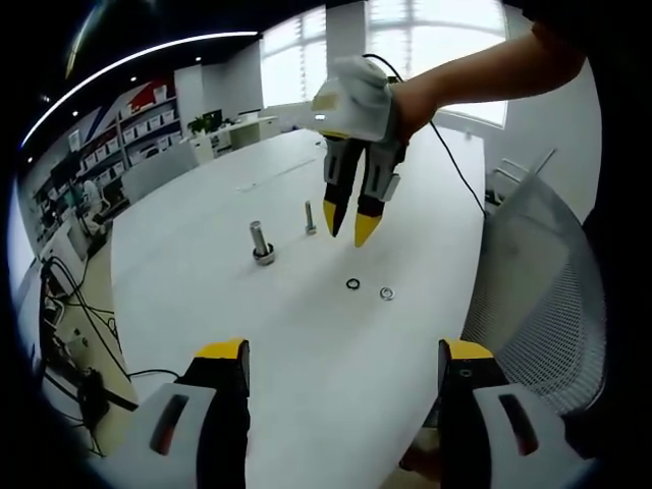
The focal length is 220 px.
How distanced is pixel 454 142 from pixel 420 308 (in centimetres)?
134.0

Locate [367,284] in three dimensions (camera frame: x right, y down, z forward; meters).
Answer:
(0.041, 0.047, 0.285)

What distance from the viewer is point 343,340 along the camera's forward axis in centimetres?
22.3

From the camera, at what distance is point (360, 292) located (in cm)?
27.5

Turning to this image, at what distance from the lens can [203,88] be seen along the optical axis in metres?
2.656

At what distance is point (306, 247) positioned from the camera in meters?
0.349

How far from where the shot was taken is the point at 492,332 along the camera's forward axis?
20.4 centimetres

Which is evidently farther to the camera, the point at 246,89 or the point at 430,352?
the point at 246,89

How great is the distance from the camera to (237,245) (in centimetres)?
35.8

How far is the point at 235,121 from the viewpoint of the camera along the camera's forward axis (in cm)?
256.4

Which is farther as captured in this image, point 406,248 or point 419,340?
point 406,248

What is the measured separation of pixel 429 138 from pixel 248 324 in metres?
1.412

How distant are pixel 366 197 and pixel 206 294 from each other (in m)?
0.259

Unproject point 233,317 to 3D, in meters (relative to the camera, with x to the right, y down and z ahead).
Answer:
(-0.131, 0.086, 0.244)

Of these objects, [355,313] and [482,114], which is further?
[482,114]

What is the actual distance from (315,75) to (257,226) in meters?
3.705

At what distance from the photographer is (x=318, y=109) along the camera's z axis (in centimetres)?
14.9

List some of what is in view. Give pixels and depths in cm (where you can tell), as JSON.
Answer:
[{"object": "large upright bolt", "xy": [262, 246], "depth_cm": 30.3}, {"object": "mesh chair", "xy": [539, 276]}, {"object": "dark washer", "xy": [351, 284], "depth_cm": 28.6}, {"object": "thin small bolt", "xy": [310, 222], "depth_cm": 36.5}, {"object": "silver washer", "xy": [386, 293], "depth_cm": 27.2}]
